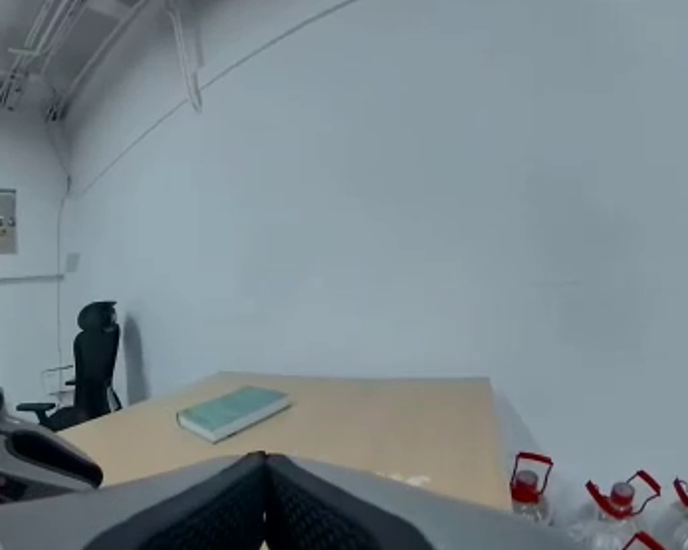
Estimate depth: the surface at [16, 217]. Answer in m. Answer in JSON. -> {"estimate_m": 1.444}
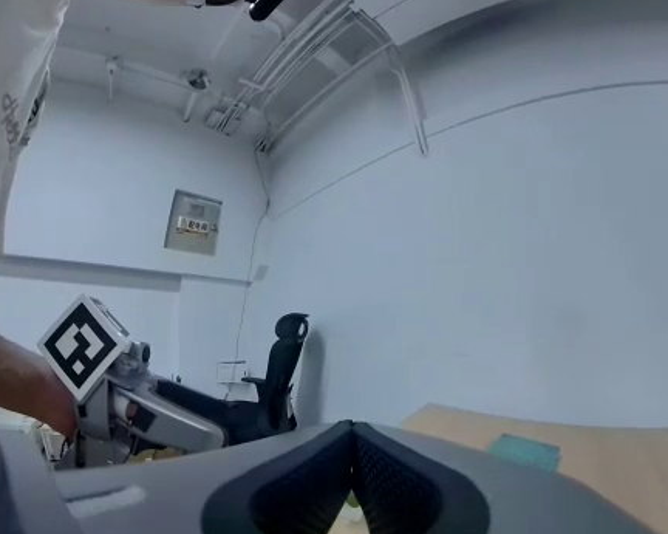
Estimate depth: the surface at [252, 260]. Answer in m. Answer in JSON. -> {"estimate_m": 2.257}
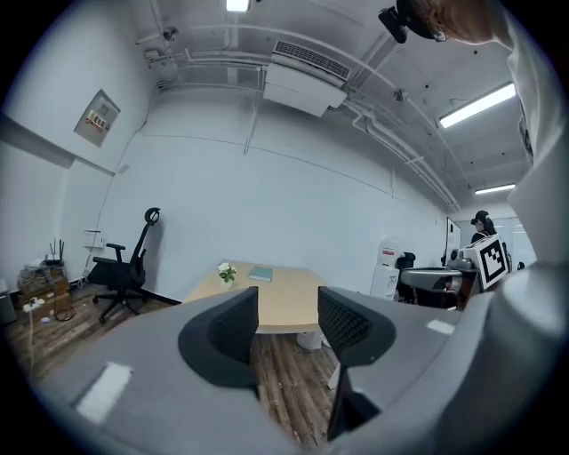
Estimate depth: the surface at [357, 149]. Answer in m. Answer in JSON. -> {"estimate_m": 1.868}
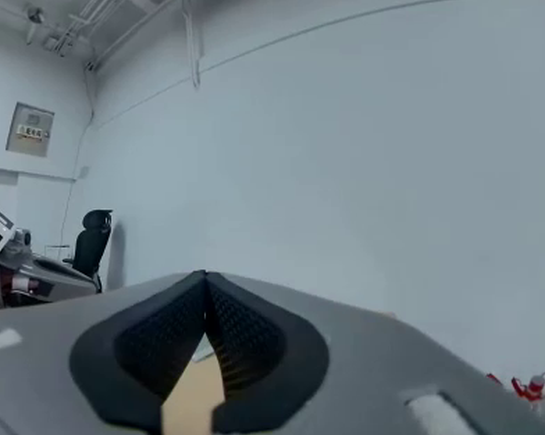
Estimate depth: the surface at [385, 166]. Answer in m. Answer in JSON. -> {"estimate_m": 0.837}
